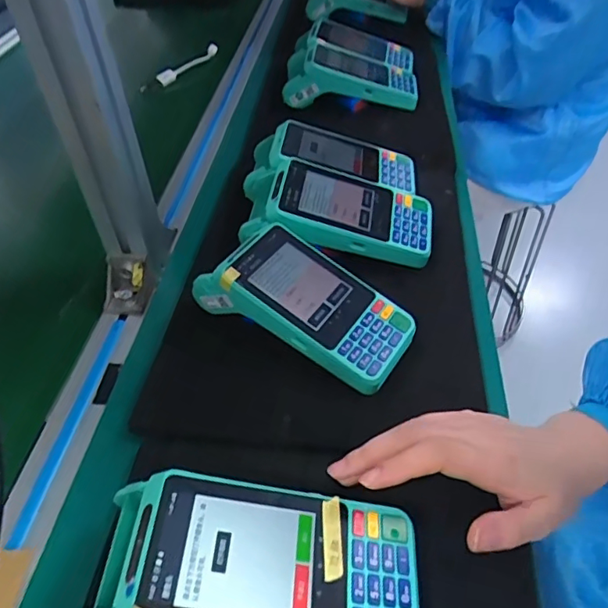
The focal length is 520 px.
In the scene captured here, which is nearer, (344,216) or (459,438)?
(459,438)

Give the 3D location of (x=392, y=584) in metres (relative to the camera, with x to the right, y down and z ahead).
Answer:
(0.046, 0.147, 0.273)

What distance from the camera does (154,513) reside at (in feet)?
0.88

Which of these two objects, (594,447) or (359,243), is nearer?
(594,447)

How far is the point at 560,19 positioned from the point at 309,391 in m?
0.69

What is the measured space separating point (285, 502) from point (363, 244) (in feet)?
0.81

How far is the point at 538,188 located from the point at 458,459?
81.0 centimetres

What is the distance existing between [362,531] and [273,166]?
0.35 meters

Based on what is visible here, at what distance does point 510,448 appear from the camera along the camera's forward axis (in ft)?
0.99

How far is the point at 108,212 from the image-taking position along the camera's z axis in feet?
1.44

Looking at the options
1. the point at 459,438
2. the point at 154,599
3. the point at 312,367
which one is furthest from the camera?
the point at 312,367

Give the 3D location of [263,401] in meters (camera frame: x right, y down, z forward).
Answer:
(-0.029, 0.070, 0.378)

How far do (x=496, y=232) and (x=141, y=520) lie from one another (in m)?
1.11

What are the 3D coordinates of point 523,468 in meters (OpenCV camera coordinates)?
(0.123, 0.092, 0.293)

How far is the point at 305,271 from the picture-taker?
1.357 feet

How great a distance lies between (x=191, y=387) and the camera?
0.40 m

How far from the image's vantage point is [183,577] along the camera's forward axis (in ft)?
0.83

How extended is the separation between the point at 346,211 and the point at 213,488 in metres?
0.28

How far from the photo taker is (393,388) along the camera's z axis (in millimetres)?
381

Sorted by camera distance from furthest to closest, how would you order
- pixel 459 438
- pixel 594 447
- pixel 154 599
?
pixel 594 447 → pixel 459 438 → pixel 154 599

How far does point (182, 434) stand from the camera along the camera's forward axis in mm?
368

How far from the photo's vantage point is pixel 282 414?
1.210 feet

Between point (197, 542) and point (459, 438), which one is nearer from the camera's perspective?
point (197, 542)
